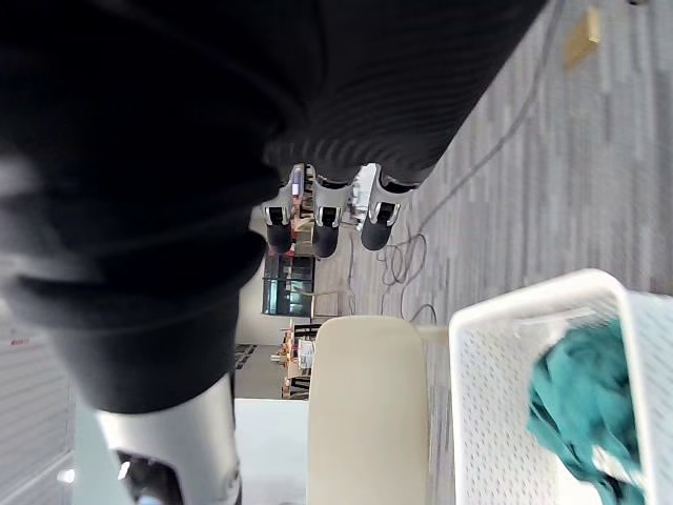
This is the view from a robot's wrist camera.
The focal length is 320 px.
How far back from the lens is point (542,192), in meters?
1.024 meters
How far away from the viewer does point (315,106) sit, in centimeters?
6.3 centimeters
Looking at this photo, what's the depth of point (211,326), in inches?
2.4 inches
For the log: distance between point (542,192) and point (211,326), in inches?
48.2 inches
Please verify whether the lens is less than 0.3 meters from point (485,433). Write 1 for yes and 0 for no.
0
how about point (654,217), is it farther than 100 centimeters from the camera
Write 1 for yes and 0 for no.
0
